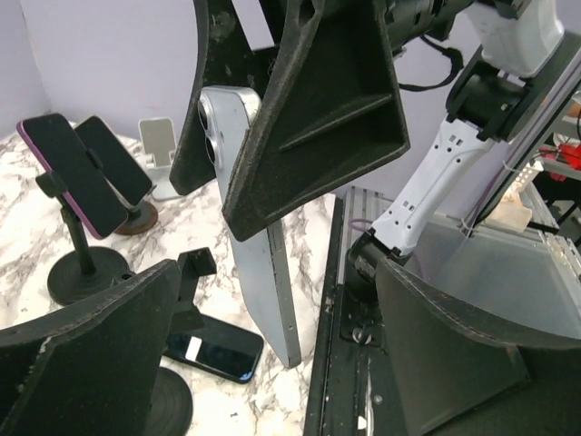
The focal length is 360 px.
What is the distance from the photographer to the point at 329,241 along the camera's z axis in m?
0.72

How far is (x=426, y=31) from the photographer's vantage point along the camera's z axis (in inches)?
7.57

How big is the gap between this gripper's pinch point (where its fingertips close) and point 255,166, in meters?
0.04

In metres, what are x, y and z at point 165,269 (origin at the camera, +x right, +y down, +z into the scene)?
(-0.048, 0.018, 0.134)

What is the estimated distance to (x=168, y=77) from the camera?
0.75 meters

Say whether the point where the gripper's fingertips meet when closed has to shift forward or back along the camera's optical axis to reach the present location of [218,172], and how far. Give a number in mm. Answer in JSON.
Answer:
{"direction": "forward", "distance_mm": 40}

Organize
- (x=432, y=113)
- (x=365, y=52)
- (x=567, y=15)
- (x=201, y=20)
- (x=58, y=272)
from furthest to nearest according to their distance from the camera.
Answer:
(x=432, y=113)
(x=567, y=15)
(x=58, y=272)
(x=201, y=20)
(x=365, y=52)

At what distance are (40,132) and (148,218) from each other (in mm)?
291

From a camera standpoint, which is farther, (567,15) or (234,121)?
(567,15)

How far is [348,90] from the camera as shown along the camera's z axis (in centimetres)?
14.0

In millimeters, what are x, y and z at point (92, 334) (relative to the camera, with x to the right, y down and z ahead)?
(-48, 27, 84)

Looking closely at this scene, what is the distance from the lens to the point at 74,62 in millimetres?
766

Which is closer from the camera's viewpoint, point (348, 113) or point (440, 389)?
point (440, 389)

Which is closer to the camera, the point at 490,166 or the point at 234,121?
the point at 234,121

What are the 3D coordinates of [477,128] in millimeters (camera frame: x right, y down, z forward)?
(230, -117, 441)

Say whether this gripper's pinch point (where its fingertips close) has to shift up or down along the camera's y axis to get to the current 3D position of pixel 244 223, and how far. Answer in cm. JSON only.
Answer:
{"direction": "up", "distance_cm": 1.8}

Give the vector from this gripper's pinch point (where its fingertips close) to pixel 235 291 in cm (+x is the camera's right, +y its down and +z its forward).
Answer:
(-8.9, 9.5, 44.2)

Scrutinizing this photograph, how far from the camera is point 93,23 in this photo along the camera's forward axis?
70.4 cm

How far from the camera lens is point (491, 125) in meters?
0.43

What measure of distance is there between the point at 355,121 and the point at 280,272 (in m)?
0.07

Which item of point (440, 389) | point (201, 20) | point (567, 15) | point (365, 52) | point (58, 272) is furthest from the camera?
point (567, 15)

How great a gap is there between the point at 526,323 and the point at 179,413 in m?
0.63

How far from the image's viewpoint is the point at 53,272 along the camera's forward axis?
52.7 cm

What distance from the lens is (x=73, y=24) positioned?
2.335 feet

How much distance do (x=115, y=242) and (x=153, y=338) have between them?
55.2 centimetres

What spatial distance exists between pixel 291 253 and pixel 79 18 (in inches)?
24.87

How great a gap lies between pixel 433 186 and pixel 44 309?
569 mm
